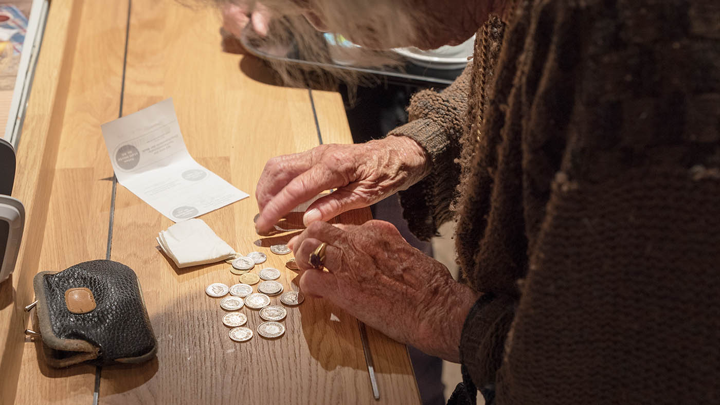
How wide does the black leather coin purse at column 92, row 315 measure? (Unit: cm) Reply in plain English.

The black leather coin purse at column 92, row 315 is approximately 10.3cm in width.

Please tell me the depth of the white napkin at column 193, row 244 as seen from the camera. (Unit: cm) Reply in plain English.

From the viewpoint of this photo, the white napkin at column 193, row 244 is 92.4cm away.

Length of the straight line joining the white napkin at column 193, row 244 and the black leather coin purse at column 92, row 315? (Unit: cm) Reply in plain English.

The segment joining the white napkin at column 193, row 244 and the black leather coin purse at column 92, row 315 has a length of 14.4cm.

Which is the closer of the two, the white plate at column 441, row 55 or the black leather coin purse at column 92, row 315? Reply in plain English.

Looking at the white plate at column 441, row 55 and the black leather coin purse at column 92, row 315, what sits nearer the lens is the black leather coin purse.

